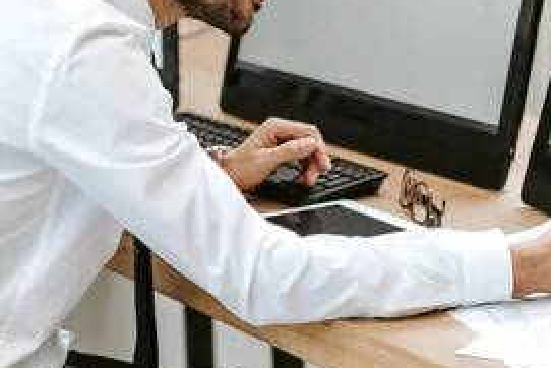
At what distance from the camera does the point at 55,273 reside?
76.3 inches

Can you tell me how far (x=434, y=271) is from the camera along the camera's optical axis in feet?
6.02

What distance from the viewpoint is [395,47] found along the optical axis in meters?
2.41

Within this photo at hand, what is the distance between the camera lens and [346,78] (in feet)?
8.15

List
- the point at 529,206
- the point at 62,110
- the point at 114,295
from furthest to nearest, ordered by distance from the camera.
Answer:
the point at 114,295
the point at 529,206
the point at 62,110

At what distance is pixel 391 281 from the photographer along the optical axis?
183cm

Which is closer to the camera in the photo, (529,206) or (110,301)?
(529,206)

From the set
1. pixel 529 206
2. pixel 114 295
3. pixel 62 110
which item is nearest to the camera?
pixel 62 110

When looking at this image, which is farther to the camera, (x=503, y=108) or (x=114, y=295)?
(x=114, y=295)

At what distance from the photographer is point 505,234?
209 cm

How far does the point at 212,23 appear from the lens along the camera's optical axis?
2.03 m

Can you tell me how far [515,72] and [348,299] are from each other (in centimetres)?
53

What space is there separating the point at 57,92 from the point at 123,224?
16cm

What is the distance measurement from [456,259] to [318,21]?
2.48 feet

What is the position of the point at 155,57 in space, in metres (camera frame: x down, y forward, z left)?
(-0.19, 2.68, 0.18)

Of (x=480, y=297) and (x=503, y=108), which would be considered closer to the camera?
(x=480, y=297)

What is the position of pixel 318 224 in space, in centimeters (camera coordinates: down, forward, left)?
(5, 212, -5)

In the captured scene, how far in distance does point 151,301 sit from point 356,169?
0.38 m

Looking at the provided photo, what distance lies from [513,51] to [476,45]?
7 centimetres

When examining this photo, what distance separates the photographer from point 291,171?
2.29 m

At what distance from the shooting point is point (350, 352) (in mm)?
1814

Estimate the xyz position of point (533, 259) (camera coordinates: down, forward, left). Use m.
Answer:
(0.08, 1.85, -0.26)

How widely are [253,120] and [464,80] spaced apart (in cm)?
41
